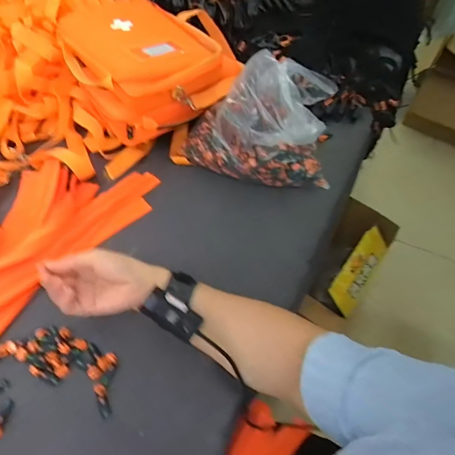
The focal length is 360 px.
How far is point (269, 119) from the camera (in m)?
0.53
